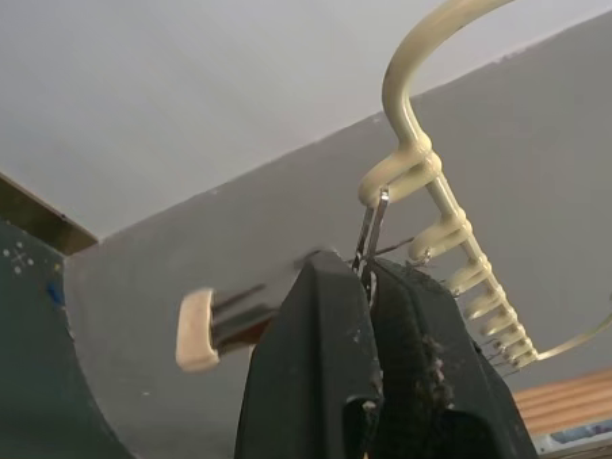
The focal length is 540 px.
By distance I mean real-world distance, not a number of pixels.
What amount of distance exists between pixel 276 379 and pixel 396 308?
0.073 feet

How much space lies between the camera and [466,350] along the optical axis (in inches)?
2.80

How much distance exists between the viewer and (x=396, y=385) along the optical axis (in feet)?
0.23

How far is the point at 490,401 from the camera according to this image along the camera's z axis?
65 millimetres

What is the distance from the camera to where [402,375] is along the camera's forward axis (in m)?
0.07

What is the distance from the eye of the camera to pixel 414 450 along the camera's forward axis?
6.5cm

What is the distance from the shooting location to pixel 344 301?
0.08 meters

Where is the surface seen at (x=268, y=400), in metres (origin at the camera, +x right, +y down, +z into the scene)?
(-0.005, 0.021, 0.065)

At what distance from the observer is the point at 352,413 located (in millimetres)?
62

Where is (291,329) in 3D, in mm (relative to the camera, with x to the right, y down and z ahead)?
(-2, 14, 73)

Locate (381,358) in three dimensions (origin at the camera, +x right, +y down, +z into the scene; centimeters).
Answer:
(1.1, 1.9, 7.7)

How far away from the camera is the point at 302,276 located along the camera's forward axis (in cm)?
8.3

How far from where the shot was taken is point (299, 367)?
0.219ft
